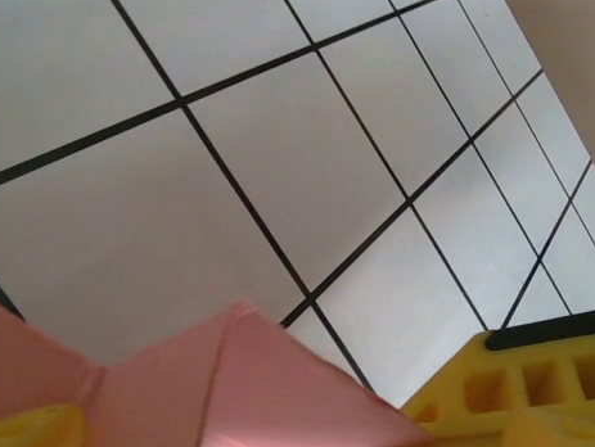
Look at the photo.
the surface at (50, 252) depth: 6.4 inches.
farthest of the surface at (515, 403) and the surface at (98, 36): The surface at (98, 36).
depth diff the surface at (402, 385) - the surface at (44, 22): 2.2 inches.
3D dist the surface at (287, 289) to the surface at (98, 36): 4.9 inches.
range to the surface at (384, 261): 10.3 inches.
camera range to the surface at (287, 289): 8.5 inches.
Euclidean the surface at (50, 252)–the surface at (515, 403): 5.5 inches.
